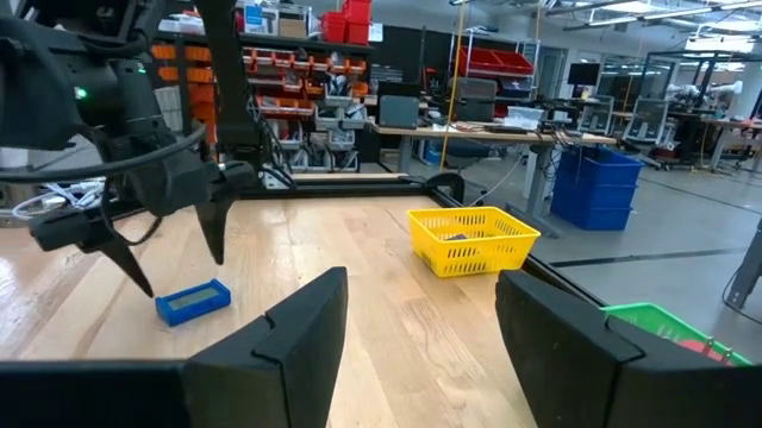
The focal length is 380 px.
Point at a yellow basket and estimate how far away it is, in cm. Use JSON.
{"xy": [491, 243], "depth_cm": 47.8}
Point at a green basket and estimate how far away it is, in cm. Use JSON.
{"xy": [647, 315], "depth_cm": 34.3}
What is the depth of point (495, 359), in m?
0.351
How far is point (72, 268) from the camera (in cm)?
44.0
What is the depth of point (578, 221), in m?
3.164
